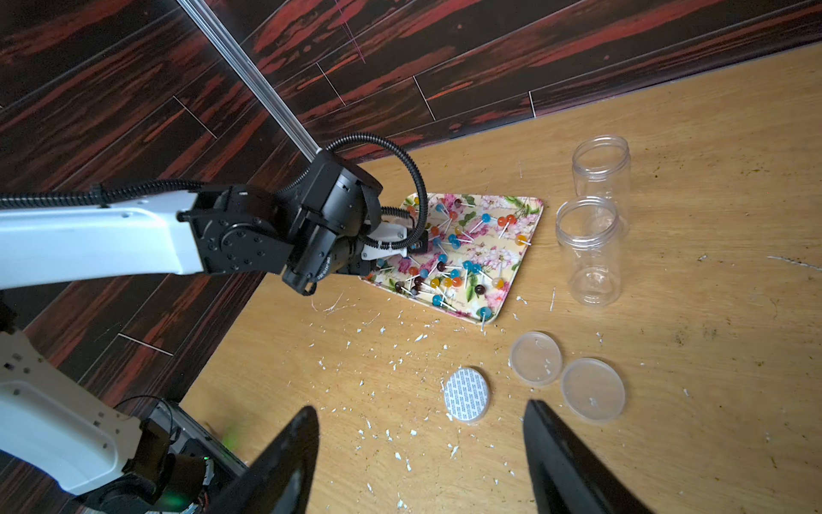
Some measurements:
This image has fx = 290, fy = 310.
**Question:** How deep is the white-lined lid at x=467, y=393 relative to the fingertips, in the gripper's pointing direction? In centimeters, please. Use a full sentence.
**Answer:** Measured along the approach axis, the fingertips are short of the white-lined lid at x=467, y=393 by 16.9cm.

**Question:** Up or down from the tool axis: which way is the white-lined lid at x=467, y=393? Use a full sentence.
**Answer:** In the tool frame, pointing straight at the white-lined lid at x=467, y=393 requires the gripper to move down.

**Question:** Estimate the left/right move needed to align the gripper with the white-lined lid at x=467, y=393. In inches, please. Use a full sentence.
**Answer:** The arm's lateral step to align the jaws with the white-lined lid at x=467, y=393 is 2.2in right.

